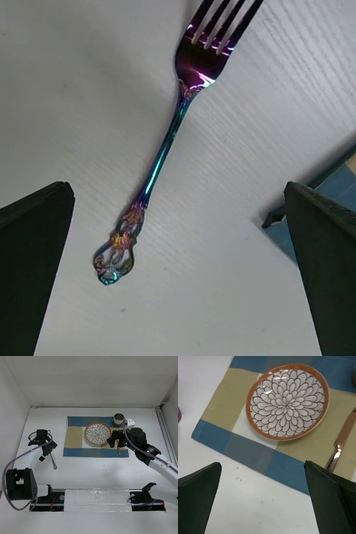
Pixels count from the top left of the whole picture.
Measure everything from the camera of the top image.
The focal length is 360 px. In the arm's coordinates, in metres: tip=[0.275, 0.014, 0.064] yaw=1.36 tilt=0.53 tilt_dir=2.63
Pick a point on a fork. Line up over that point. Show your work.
Fork: pixel (198, 64)
Spot straight below the gripper: (164, 146)
Gap right in the image: about 0.018 m
Gap up in the image: about 0.044 m
Image right, in the arm's axes = (cos(yaw), sin(yaw)) = (cos(1.36), sin(1.36)) = (0.209, 0.978)
Image up, in the arm's axes = (-sin(yaw), cos(yaw)) = (-0.978, 0.209)
Move = gap right * image right + gap up * image up = 0.018 * (0.209, 0.978) + 0.044 * (-0.978, 0.209) = (-0.039, 0.027) m
Target = tip + move = (0.275, 0.014) + (-0.039, 0.027) = (0.236, 0.041) m
Length of the move = sqrt((-0.039)^2 + 0.027^2) = 0.047 m
Lined up already (within 0.02 m)? 0.047 >= 0.02, so no
